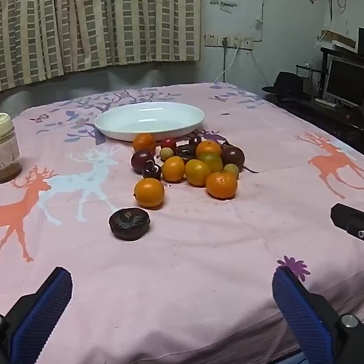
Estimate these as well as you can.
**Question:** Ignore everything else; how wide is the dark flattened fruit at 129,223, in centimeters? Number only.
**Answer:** 4.6

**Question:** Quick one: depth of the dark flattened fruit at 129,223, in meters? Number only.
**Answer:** 0.269

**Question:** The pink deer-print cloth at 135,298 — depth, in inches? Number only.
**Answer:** 7.9

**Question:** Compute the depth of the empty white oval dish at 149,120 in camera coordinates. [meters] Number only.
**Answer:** 0.601

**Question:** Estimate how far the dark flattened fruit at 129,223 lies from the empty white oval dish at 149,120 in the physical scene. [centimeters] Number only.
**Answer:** 40.4

